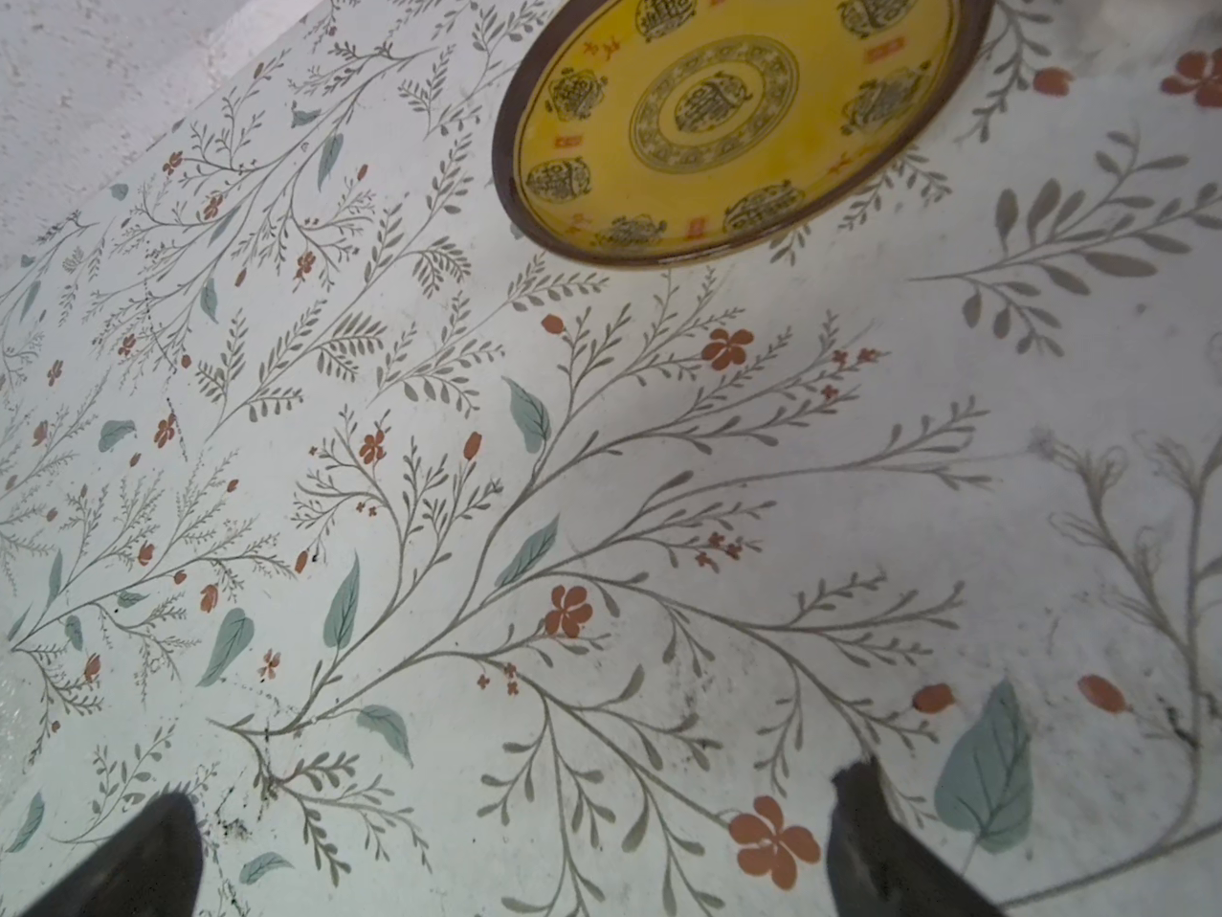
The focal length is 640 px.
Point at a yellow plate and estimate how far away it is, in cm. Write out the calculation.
Pixel: (757, 54)
Edge pixels: (509, 87), (956, 87)
Apparent size = 956 - 509 = 447 px
True size ≈ 12.3 cm
Distance from the camera = focal length * true size / apparent size = 640 * 12.3 / 447 = 17.6 cm
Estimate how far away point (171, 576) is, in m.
0.294
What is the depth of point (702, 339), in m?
0.206
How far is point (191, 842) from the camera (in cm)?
9.4
